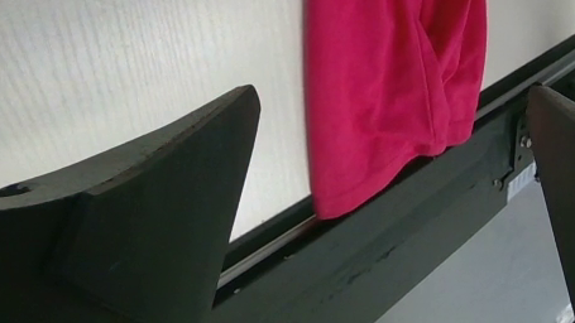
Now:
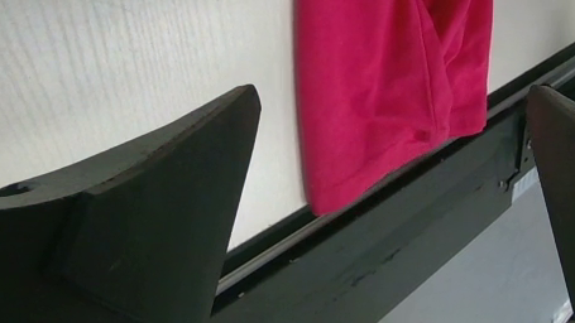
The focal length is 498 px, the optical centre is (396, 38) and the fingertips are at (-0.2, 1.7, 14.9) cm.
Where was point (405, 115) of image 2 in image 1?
[406, 130]
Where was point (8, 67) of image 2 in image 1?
[3, 61]
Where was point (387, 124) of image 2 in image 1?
[389, 139]
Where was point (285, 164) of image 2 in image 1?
[283, 164]
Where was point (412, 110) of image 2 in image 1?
[413, 125]
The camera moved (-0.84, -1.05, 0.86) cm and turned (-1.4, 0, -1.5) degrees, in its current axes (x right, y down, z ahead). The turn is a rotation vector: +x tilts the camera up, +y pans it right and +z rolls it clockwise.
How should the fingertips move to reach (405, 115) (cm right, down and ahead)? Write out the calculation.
Match in image 1: (406, 130)
Lens distortion: small
Without the rotation = (406, 130) rotated by (1.4, 0, 1.5) degrees = (404, 118)
Shift in y = 118 - 115 = 3 px, too small to triangulate
Depth by eye ≈ 35.4 cm
Right of the camera = (x - centre x) * depth / focal length = (405 - 396) * 35.4 / 498 = 0.6 cm
Down from the camera = (y - centre y) * depth / focal length = (115 - 38) * 35.4 / 498 = 5.5 cm
Offset = (right, down, depth) - fingertips = (0.6, 5.5, 35.4) - (-0.2, 1.7, 14.9) = (0.8, 3.8, 20.5) cm
Between the fingers? no
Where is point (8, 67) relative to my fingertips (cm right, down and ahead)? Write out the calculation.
Match in image 1: (3, 61)
Lens distortion: small
Without the rotation = (3, 61) rotated by (1.4, 0, 1.5) degrees = (3, 39)
Shift in y = 39 - 67 = -28 px
Pixels from centre = 39 - 38 = 1 px
Depth = (focal length * move down - pixels from centre * move ahead) / shift = (498 * (-1.05) - 1 * 0.86) / (-28) = (-522.9 - 0.86) / (-28) = -523.76 / (-28) = 18.7 cm
Right of the camera ≈ -14.8 cm
Down from the camera ≈ 1.1 cm
Offset = (right, down, depth) - fingertips = (-14.8, 1.1, 18.7) - (-0.2, 1.7, 14.9) = (-14.6, -0.6, 3.8) cm
Between the fingers? no
